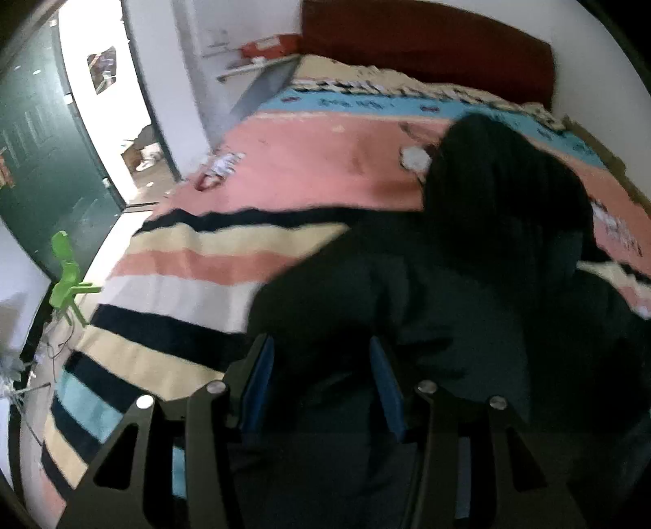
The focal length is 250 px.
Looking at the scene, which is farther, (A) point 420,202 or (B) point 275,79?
(B) point 275,79

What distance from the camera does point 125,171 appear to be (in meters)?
1.342

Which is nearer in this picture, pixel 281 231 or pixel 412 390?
pixel 412 390

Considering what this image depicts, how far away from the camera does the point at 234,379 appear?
0.268ft

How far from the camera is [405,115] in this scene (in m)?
0.617

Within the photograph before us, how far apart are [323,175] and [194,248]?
0.707 feet

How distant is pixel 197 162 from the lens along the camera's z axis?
991 millimetres

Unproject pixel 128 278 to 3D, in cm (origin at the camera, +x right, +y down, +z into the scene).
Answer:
(-27.5, 0.6, 27.7)

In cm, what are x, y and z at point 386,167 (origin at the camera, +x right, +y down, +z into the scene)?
(10.9, -18.3, 39.1)

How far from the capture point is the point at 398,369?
8.7 centimetres

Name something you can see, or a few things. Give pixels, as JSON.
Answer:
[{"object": "black hooded garment", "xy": [468, 293]}, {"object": "red headboard", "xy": [427, 49]}]

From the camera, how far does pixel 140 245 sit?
1.023ft

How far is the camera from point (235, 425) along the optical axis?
0.062 metres

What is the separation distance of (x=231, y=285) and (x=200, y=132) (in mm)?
986

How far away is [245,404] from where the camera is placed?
72 millimetres

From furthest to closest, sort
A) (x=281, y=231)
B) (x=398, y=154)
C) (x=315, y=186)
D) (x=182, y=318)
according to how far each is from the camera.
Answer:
(x=398, y=154), (x=315, y=186), (x=281, y=231), (x=182, y=318)

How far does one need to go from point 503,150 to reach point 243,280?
15.80 inches

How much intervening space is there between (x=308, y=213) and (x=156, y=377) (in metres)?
0.253
